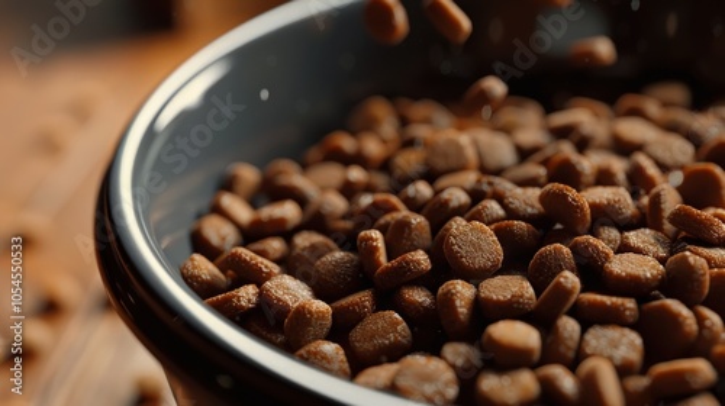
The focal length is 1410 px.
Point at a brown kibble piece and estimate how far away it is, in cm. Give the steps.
Position in the image: (682, 377)
Edges: (651, 382), (717, 373)
Apparent span = √((717 − 651)² + (382 − 373)²) = 67 px
Real span ≈ 1.1 cm
Depth = focal length × real span / apparent span = 1410 × 1.1 / 67 = 23.1 cm
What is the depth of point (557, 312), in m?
0.26
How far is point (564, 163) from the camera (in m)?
0.31
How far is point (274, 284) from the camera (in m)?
0.28
